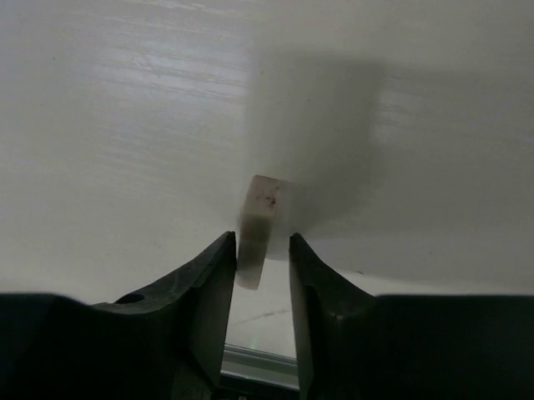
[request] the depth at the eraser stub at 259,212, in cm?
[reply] 12.0 centimetres
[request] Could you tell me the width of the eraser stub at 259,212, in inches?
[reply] 0.5 inches
